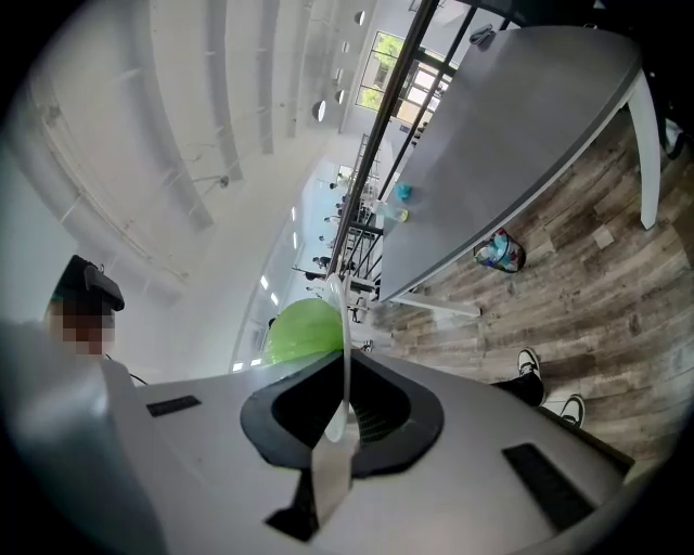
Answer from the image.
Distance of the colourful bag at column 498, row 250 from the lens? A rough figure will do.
0.7 metres

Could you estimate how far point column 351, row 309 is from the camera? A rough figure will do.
3.6 metres

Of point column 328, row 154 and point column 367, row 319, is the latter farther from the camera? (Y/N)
N

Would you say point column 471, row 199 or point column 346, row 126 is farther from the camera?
point column 346, row 126

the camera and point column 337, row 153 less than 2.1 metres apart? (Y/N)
N

